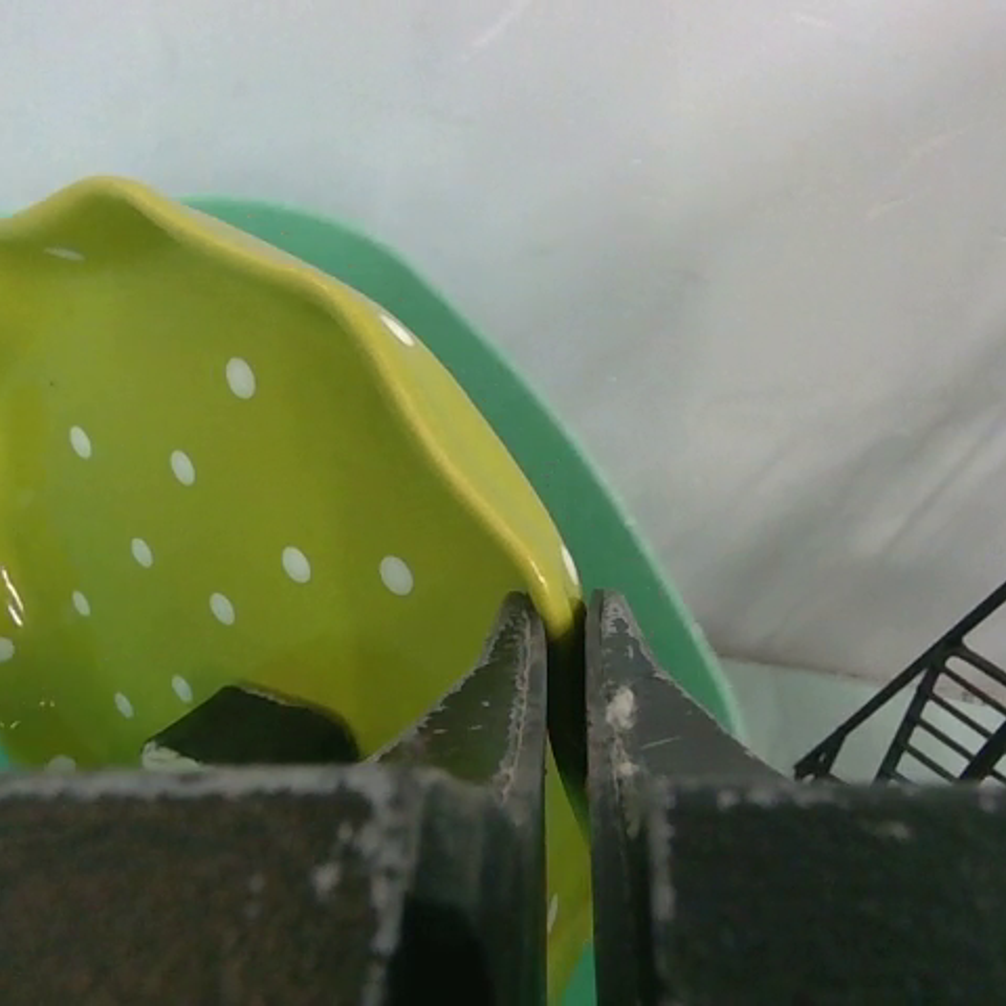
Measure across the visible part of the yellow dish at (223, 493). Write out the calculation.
Actual size ≈ 10.6 cm
Opposite edges: (86, 181), (306, 700)
Apparent size = sqrt((306 - 86)^2 + (700 - 181)^2) = 564 px
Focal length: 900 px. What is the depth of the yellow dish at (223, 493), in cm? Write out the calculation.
Distance from the camera = focal length * actual size / apparent size = 900 * 10.6 / 564 = 16.9 cm
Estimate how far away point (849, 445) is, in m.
0.362
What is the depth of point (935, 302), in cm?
30.3
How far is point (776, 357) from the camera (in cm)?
32.6
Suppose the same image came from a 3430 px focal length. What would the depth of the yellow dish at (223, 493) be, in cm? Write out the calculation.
Distance from the camera = focal length * actual size / apparent size = 3430 * 10.6 / 564 = 64.5 cm
